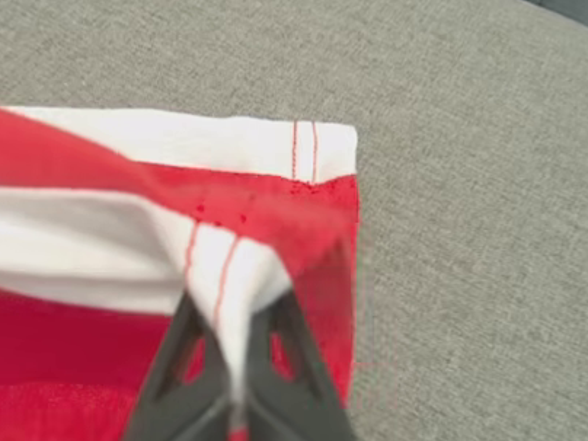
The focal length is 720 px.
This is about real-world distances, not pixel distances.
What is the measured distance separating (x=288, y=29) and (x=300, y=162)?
0.05 meters

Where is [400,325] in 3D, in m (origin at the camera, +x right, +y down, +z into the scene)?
(0.025, 0.025, 0.175)

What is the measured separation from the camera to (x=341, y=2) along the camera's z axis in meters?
0.23

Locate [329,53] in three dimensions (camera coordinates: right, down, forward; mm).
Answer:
(10, -50, 218)

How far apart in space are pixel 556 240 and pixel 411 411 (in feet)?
0.21

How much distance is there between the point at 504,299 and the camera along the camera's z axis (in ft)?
0.60

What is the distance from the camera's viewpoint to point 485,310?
18.0cm

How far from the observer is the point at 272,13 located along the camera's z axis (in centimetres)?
22.2

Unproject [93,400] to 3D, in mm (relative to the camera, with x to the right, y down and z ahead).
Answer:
(-42, 38, 147)

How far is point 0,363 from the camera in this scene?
0.480 feet

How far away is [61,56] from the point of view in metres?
0.20

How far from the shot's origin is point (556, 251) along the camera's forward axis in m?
0.19

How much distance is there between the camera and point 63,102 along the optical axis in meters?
0.19

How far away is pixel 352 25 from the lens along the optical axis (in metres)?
0.23
